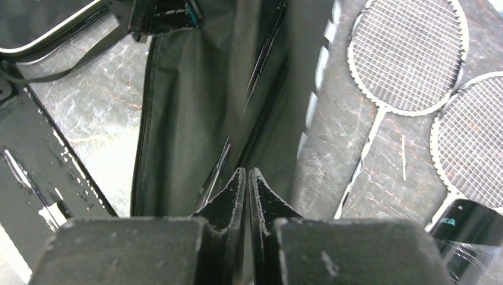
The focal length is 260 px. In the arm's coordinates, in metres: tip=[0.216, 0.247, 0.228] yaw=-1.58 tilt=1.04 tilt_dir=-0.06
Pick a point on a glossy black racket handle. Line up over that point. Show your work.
Glossy black racket handle: pixel (467, 231)
Where the gripper would land: (235, 178)
Offset right in the image: about 0.303 m
Offset up in the image: about -0.070 m
Image right, in the arm's axes = (cos(yaw), sin(yaw)) = (cos(-1.58), sin(-1.58)) = (-0.009, -1.000)
Image up, in the arm's axes = (-sin(yaw), cos(yaw)) = (1.000, -0.009)
Move = offset right * image right + offset up * image up = 0.303 * (-0.009, -1.000) + (-0.070) * (1.000, -0.009) = (-0.073, -0.302) m
Target = tip + move = (0.216, 0.247) + (-0.073, -0.302) = (0.143, -0.055) m
Length of the move = sqrt((-0.073)^2 + (-0.302)^2) = 0.311 m
Already lined up (within 0.02 m)? 0.311 >= 0.02, so no
